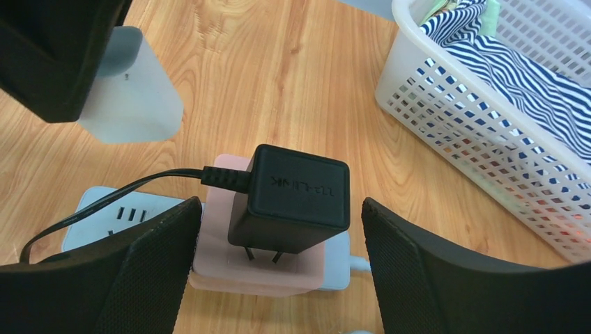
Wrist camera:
Question: Toward which side of the frame must the black adapter be moved to get to the white basket at column 544, row 26? Say left or right. Answer in JSON.
Answer: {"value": "right"}

Question: Imagine someone sliding the white basket at column 544, row 26 over to the pink socket block at column 224, row 273. Right or left, in the image? Answer in JSON.
Answer: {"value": "left"}

Question: Direction in the image for moving the white basket at column 544, row 26 to the black adapter? Answer up or down. Answer in JSON.
Answer: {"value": "down"}

Question: Please state whether the pink socket block at column 224, row 273 is down or up from the white basket at column 544, row 26 in the image frame. Answer in JSON.
Answer: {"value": "down"}

Question: Moving 7 inches along the pointing direction, do the gripper's fingertips overshoot the white basket at column 544, row 26? Answer in JSON.
Answer: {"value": false}

Question: Destination is the white basket at column 544, row 26. Moving the pink socket block at column 224, row 273 there: closer to the camera or farther from the camera? Answer in JSON.
Answer: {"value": "farther"}

Question: To be at the black adapter, must the white basket at column 544, row 26 go farther from the camera or closer to it? Answer in JSON.
Answer: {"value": "closer"}

